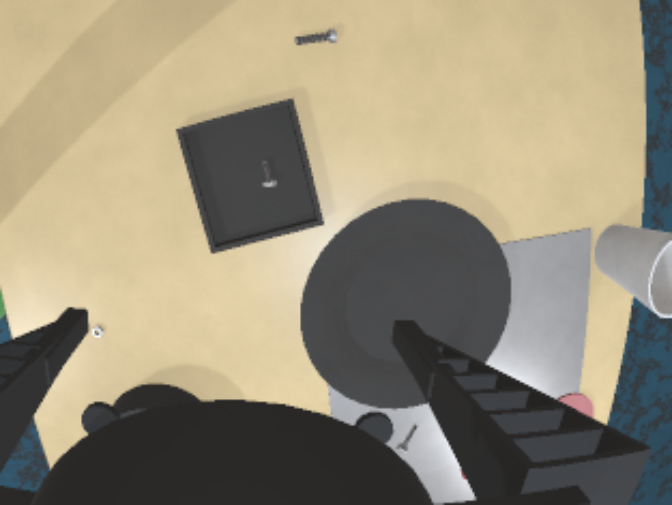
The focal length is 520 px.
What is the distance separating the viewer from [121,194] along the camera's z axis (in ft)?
1.385

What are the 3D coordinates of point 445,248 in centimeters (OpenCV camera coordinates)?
(10.2, -0.4, 47.7)

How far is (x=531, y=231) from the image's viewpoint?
49.9 centimetres

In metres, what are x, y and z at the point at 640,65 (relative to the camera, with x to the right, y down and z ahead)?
(0.339, -0.200, 0.477)

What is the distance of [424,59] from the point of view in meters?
0.439

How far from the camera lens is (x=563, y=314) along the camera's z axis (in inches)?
20.80

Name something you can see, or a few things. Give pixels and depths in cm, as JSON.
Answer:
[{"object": "plate", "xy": [402, 280], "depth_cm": 48.0}, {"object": "cup", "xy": [638, 258], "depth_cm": 43.6}, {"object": "tray", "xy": [239, 175], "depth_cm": 43.4}, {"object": "bolt", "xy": [318, 37], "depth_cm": 41.0}]

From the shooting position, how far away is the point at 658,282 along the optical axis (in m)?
0.475

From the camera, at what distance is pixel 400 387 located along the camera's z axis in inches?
19.63

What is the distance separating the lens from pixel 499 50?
0.448 m

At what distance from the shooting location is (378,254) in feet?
1.539
